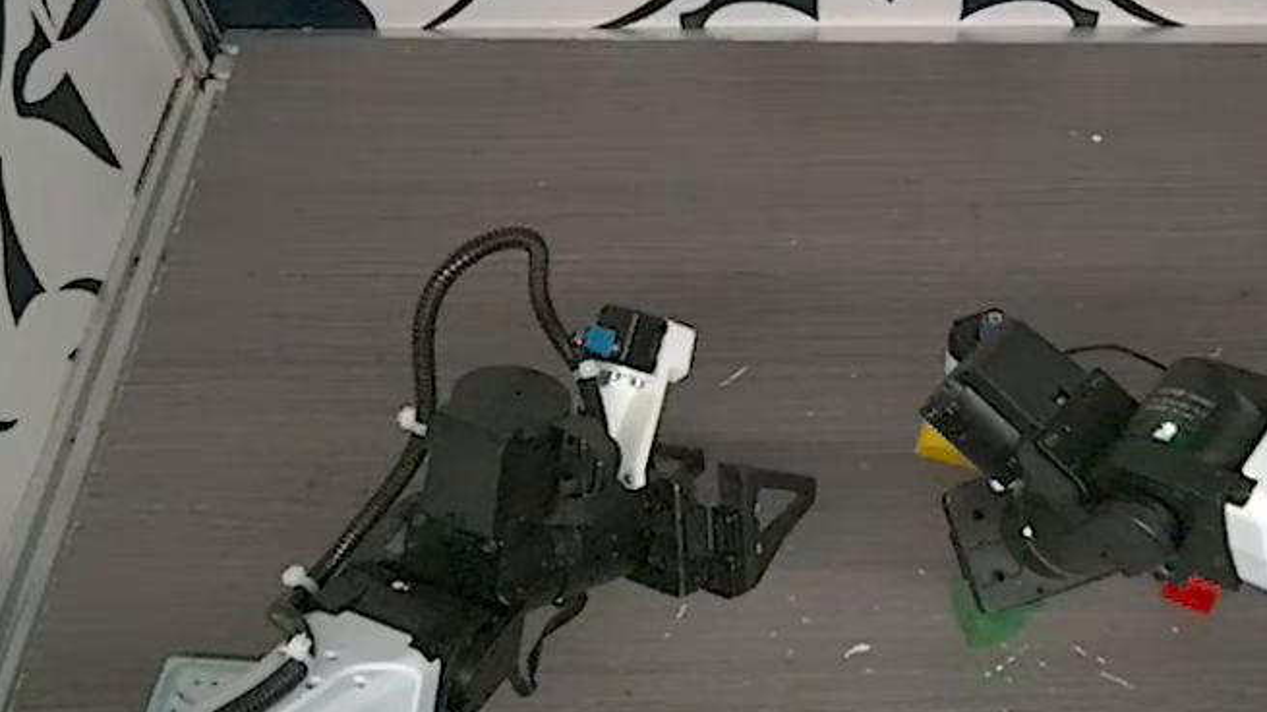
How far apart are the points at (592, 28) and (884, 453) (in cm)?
48.4
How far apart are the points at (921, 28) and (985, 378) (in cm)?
67.0
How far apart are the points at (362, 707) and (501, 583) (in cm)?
11.3
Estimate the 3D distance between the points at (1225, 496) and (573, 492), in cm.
34.7
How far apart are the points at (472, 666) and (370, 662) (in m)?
0.06
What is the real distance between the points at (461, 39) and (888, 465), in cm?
53.8
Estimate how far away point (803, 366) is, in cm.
102.8
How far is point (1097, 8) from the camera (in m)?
1.26
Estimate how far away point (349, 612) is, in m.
0.63
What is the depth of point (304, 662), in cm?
56.4
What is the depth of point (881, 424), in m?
1.00
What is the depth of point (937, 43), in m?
1.23
